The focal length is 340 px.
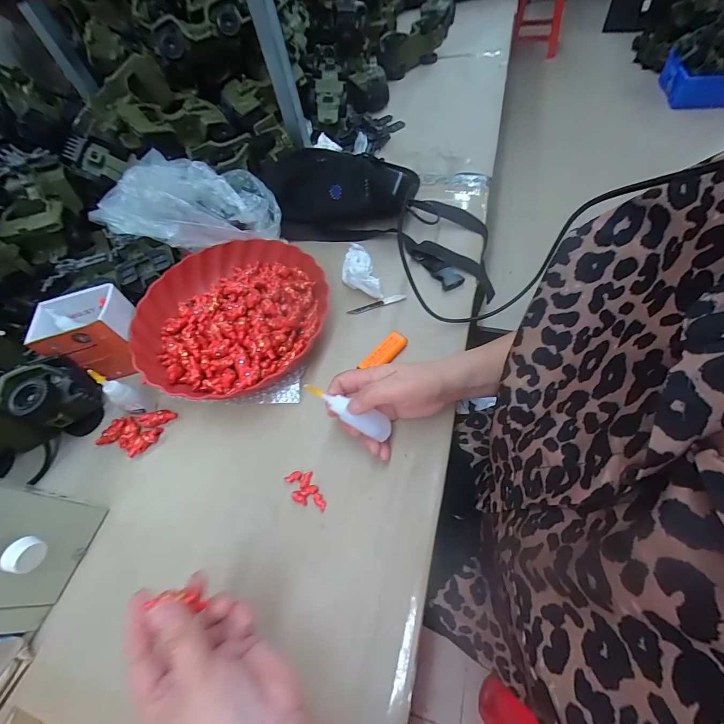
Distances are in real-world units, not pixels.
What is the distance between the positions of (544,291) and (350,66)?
0.86 m

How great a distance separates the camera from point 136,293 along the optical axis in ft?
1.56

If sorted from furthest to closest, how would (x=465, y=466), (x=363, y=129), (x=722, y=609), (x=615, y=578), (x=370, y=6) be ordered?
1. (x=370, y=6)
2. (x=363, y=129)
3. (x=465, y=466)
4. (x=615, y=578)
5. (x=722, y=609)

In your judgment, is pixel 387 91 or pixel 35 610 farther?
pixel 387 91

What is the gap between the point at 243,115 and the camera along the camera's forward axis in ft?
2.32

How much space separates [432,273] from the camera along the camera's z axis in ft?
1.57

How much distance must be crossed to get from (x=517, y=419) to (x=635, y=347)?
3.87 inches

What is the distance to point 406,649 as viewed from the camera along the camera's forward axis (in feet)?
0.91

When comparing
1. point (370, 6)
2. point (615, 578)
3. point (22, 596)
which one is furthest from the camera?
point (370, 6)

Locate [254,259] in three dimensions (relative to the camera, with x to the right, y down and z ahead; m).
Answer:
(-0.160, -0.151, 0.501)

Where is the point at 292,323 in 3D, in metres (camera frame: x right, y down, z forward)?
(-0.083, -0.046, 0.406)

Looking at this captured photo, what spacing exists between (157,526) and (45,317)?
28.2 centimetres

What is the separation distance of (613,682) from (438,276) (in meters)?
0.41

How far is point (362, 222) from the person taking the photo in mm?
537

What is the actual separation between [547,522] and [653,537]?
0.252 ft

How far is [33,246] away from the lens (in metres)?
0.47

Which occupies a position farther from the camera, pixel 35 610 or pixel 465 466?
pixel 465 466

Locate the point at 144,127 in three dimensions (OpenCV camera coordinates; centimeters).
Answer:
(-38.2, -41.2, 59.7)

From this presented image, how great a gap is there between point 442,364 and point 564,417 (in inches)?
5.05

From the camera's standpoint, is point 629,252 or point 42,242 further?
point 42,242

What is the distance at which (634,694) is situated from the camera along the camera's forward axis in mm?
158

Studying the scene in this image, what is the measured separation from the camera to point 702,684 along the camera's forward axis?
0.14 m

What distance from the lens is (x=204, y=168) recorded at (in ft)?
1.52
